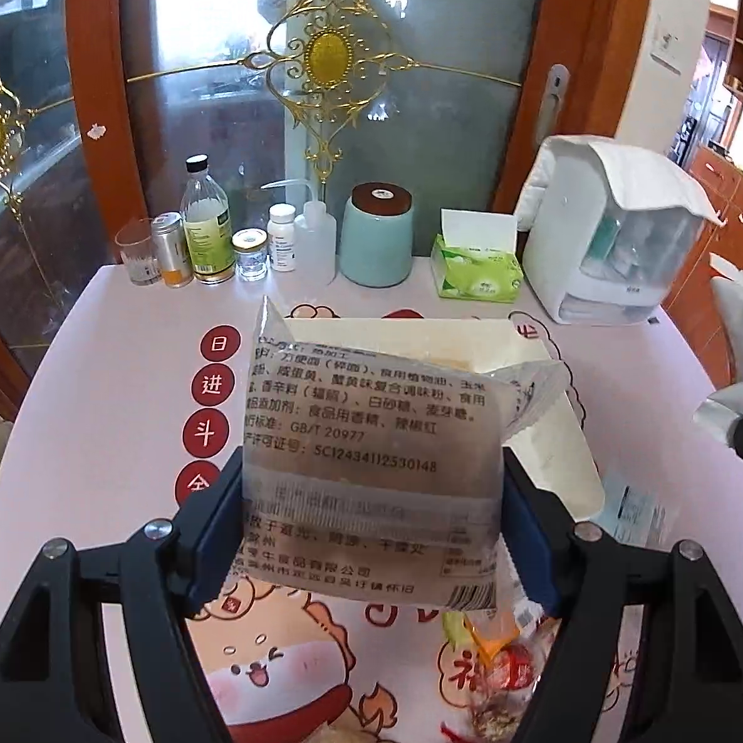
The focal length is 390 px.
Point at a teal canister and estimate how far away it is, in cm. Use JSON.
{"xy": [376, 242], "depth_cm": 52.6}
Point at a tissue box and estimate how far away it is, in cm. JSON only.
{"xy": [470, 274], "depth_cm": 54.8}
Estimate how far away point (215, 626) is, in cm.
26.6
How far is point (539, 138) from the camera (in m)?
0.52
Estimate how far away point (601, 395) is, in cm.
48.4
